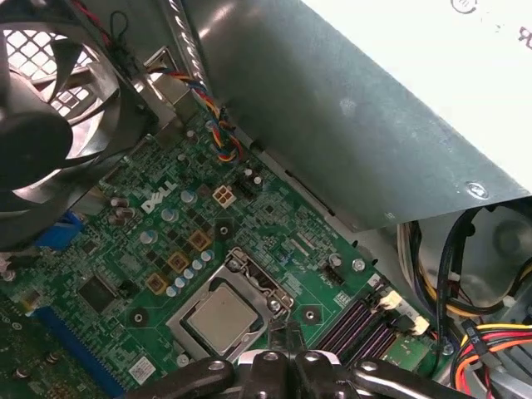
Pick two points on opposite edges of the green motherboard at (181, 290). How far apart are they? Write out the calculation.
Real size ~ 16.3 cm
Edges: (105, 369), (287, 183)
Size in pixels = sqrt((287 - 105)**2 + (369 - 183)**2) = 260 px
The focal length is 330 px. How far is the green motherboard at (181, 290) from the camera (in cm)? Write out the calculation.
Distance = focal length * real size / size in pixels = 330 * 16.3 / 260 = 20.7 cm
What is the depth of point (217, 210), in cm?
21.6
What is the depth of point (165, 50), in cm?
18.8
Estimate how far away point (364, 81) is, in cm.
8.6
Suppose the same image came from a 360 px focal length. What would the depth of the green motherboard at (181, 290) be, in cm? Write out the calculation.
Distance = focal length * real size / size in pixels = 360 * 16.3 / 260 = 22.6 cm
